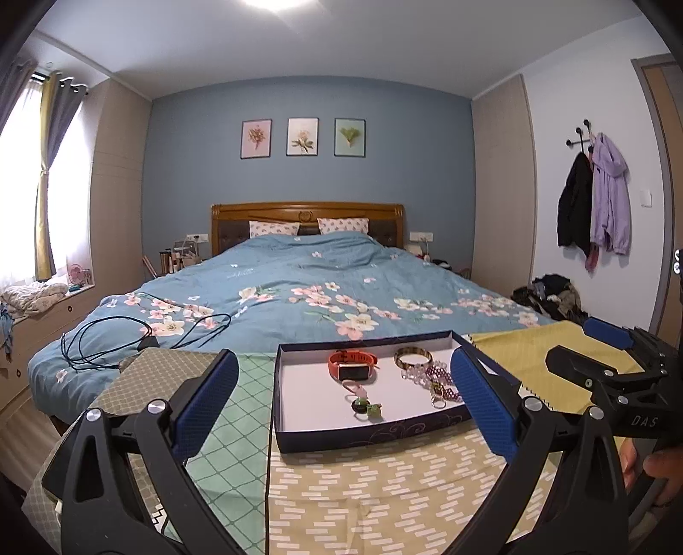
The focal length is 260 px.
How far into the scene is the spot at pixel (363, 243), counting from the camera (metres)? Answer in JSON.
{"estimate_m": 2.03}
How far into the scene is the white floor at (324, 413), counting from the camera (metres)? Answer in JSON.
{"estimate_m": 0.27}
How far into the scene is the spot at pixel (391, 350), counting from the camera (metres)? Answer in JSON.
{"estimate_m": 0.41}
How far into the scene is the spot at pixel (395, 124), counting from the camera (metres)? Answer in JSON.
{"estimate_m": 2.26}
How far into the scene is the spot at pixel (442, 143), counting from the camera (metres)? Answer in JSON.
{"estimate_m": 2.34}
How far into the scene is the spot at pixel (356, 226), counting from the camera (metres)? Answer in JSON.
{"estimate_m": 2.18}
Could you estimate how far the spot at pixel (297, 267) is from the camera (metres)? Answer in JSON.
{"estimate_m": 1.30}
